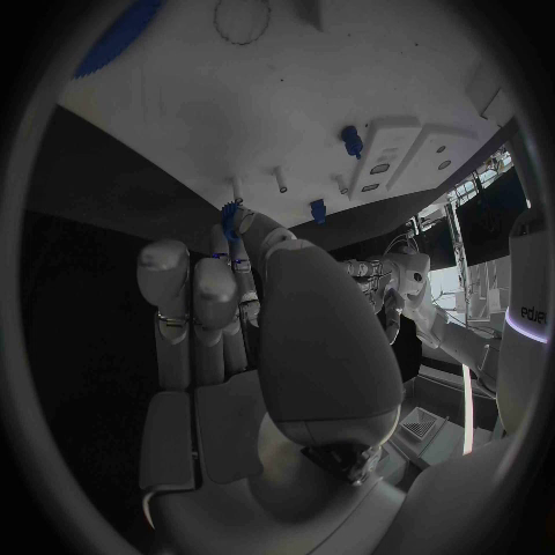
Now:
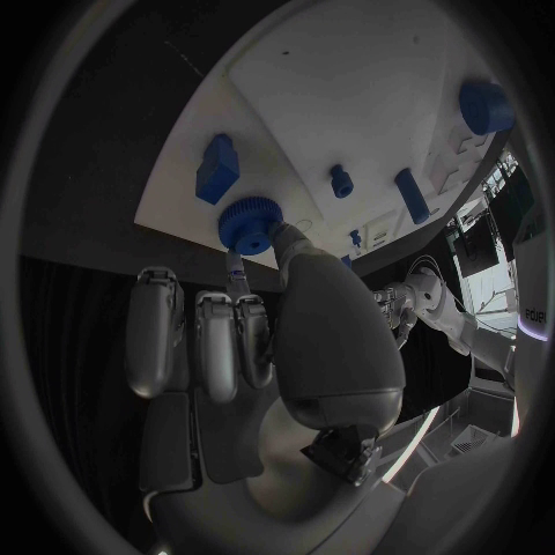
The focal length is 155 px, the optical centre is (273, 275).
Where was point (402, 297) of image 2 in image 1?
[388, 275]
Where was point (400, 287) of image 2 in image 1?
[387, 262]
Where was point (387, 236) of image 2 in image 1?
[386, 177]
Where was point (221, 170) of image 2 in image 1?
moved
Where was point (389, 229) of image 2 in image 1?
[395, 159]
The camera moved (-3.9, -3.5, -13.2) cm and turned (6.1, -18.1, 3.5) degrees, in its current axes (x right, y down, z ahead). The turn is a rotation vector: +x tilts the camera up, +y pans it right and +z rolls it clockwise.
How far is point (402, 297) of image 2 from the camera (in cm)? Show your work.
In image 1: (388, 275)
Lens distortion: too large to triangulate
Estimated depth ~ 30.0 cm
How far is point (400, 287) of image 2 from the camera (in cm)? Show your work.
In image 1: (387, 262)
Lens distortion: too large to triangulate
Estimated depth ~ 30.7 cm
